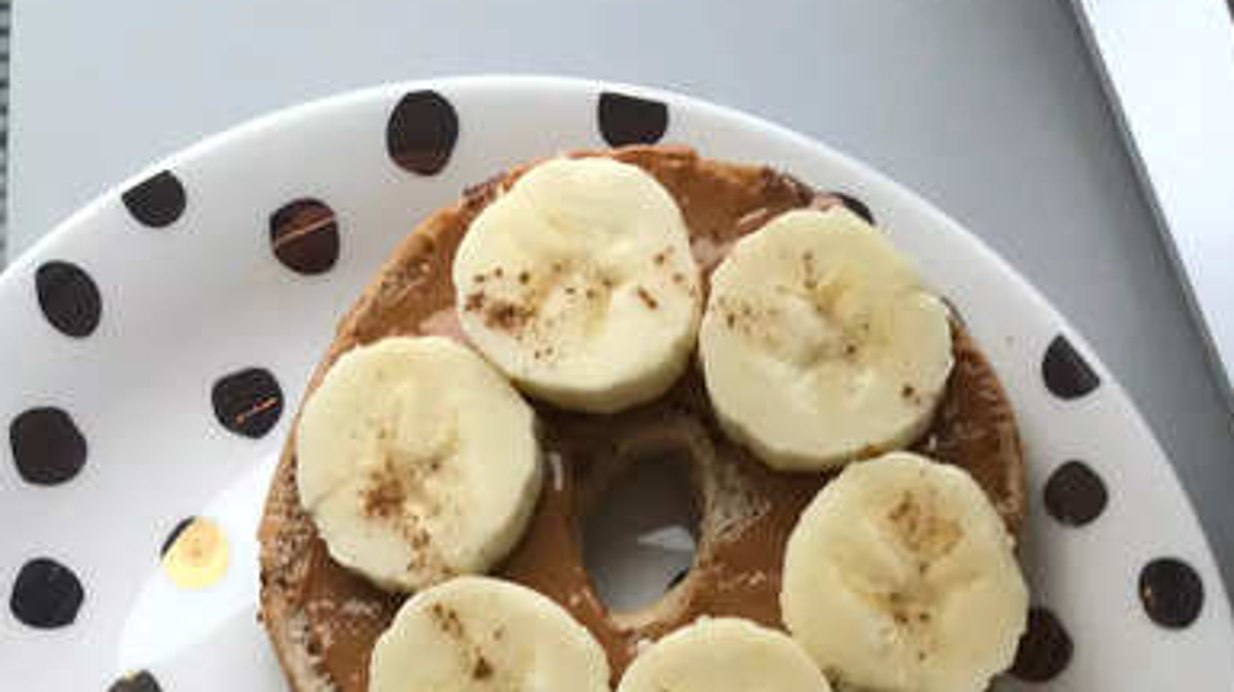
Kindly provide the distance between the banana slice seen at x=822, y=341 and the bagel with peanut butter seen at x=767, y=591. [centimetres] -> Roughly 2.9cm
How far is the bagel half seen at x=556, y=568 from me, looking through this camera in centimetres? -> Roughly 37.6cm
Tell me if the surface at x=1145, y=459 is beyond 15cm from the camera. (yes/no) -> Yes
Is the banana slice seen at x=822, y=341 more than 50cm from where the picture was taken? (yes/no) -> No
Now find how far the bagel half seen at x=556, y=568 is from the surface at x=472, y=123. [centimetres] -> Roughly 5.1cm
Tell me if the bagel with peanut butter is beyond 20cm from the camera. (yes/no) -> Yes
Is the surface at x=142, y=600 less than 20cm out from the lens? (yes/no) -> No
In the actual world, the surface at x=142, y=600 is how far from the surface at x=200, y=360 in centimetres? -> Roughly 2.9cm
